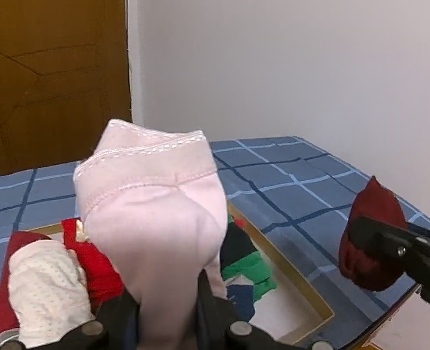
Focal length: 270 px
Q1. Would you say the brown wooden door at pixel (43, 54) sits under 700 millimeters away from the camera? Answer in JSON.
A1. {"result": false}

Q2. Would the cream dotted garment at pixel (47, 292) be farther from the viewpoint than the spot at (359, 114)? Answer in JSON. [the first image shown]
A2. {"result": false}

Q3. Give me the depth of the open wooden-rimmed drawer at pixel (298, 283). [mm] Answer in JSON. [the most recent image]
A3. {"result_mm": 270}

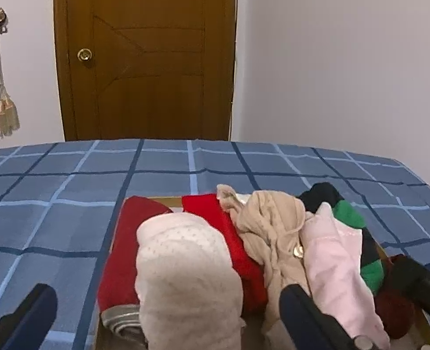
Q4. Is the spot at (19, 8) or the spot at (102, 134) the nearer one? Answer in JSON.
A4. {"result": "spot at (19, 8)"}

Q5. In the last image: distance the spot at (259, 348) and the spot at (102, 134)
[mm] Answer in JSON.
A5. {"result_mm": 1233}

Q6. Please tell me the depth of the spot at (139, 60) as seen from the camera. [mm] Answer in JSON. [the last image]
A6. {"result_mm": 1162}

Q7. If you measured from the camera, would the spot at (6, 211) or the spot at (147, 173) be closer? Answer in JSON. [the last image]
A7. {"result": "spot at (6, 211)"}

